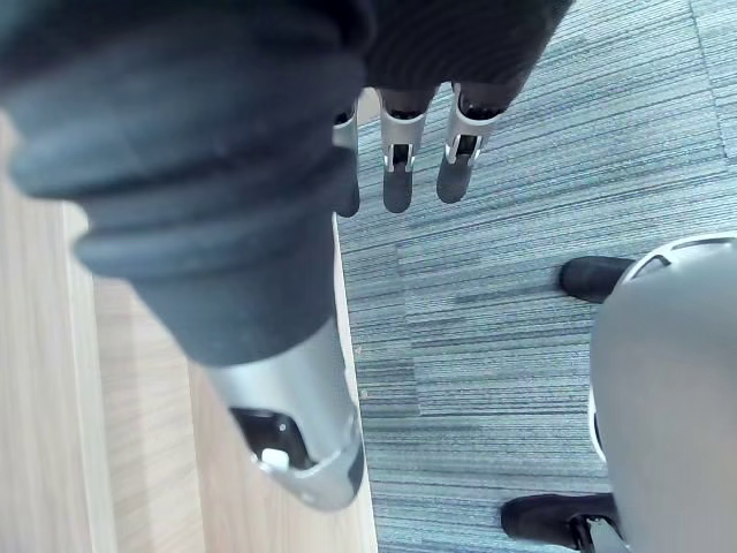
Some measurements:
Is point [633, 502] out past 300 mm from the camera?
nope
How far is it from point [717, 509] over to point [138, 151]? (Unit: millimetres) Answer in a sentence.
In the real scene, point [717, 509] and point [138, 151] are separated by 187 mm, point to point.
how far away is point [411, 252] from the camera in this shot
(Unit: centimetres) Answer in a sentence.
Measured from the camera, point [411, 252] is 62.7 cm away.
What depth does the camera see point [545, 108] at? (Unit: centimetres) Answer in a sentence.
The camera is separated from point [545, 108] by 54.2 cm.
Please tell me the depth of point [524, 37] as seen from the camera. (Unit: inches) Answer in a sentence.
Seen from the camera, point [524, 37] lies at a depth of 2.2 in.
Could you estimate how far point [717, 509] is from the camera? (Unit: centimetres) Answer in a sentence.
In this image, the depth of point [717, 509] is roughly 11.4 cm.
